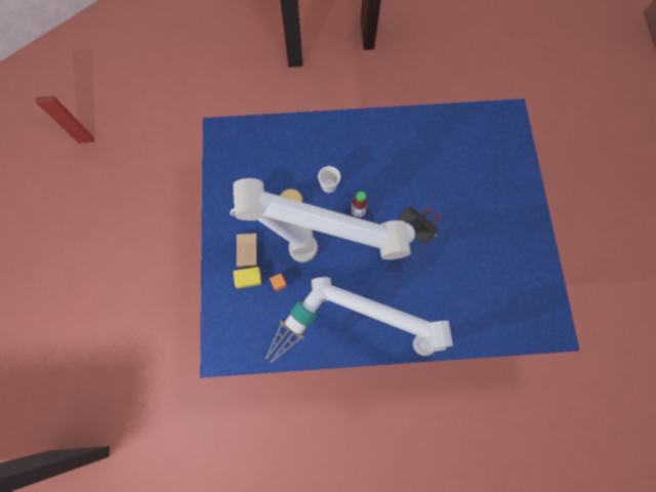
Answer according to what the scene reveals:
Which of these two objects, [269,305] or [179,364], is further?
[179,364]

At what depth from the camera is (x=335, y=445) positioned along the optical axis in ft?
7.355

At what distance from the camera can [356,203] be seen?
156.3 cm

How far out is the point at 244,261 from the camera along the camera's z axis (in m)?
1.604

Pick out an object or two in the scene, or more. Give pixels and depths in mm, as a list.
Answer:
- sponge (247,278): 1574 mm
- cup (329,178): 1711 mm
- box (247,250): 1616 mm
- bottle (359,205): 1563 mm

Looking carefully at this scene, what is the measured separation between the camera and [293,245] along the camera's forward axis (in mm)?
1493

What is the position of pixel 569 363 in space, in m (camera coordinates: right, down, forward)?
(1.245, 0.605, 2.352)

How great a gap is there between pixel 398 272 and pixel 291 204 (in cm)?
61.5

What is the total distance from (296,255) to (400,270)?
37.1 centimetres

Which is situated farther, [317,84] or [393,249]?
[317,84]

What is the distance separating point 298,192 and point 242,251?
0.977 ft

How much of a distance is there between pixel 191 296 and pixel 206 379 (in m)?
0.443

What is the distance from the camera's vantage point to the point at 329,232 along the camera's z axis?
1.169m

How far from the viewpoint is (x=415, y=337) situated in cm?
153.3

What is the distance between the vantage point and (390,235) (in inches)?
46.04

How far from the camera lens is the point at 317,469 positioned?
2.211m

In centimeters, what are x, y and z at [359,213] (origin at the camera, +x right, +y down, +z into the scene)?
(11.1, -11.5, 162.6)
